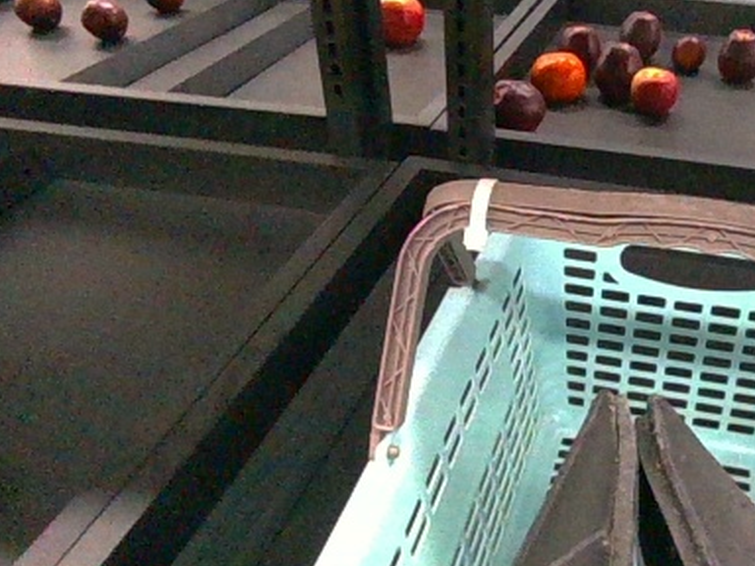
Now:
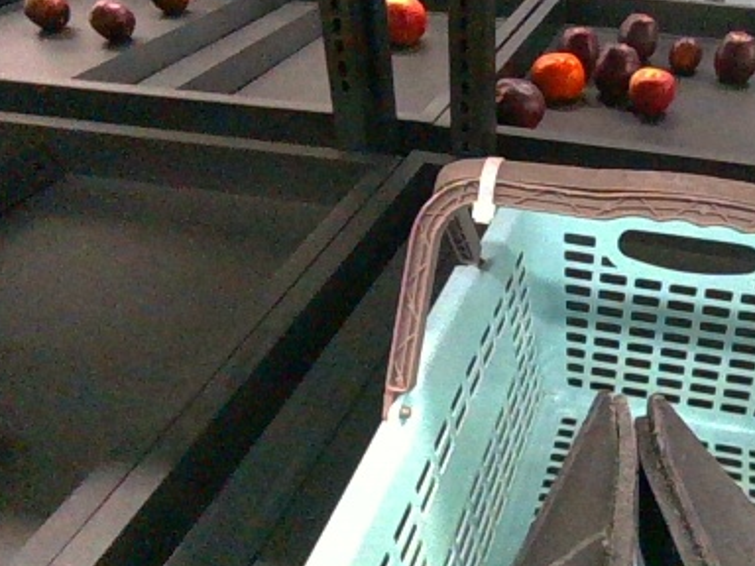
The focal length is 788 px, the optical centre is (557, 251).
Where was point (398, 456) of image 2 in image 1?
[386, 499]
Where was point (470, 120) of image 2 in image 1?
[468, 124]
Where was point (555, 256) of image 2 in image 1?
[554, 271]
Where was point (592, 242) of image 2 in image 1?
[593, 257]
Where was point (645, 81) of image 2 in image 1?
[648, 82]
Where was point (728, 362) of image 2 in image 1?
[735, 381]
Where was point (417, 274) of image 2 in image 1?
[405, 304]
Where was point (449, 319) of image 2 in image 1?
[442, 345]
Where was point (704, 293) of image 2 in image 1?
[710, 311]
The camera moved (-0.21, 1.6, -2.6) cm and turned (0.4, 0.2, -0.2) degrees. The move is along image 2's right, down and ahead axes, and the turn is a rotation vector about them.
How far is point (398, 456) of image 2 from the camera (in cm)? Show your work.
Same point in image 1: (386, 499)
Lens distortion: small
Corrected for the turn = (386, 499) rotated by (-0.4, -0.2, 0.2) degrees = (382, 505)
Parallax in y = 505 - 456 = 49 px
Pixels from centre = 505 - 251 = 254 px
Depth = (focal length * move down - pixels from centre * move ahead) / parallax = (788 * 1.6 - 254 * (-2.6)) / 49 = (1260.8 - (-660.4)) / 49 = 1921.2 / 49 = 39.2 cm
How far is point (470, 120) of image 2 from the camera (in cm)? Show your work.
Same point in image 1: (468, 124)
Lens distortion: small
Corrected for the turn = (468, 124) rotated by (-0.4, -0.2, 0.2) degrees = (466, 129)
Parallax in y = 129 - 120 = 9 px, too small to triangulate
Estimated depth ≈ 91.4 cm
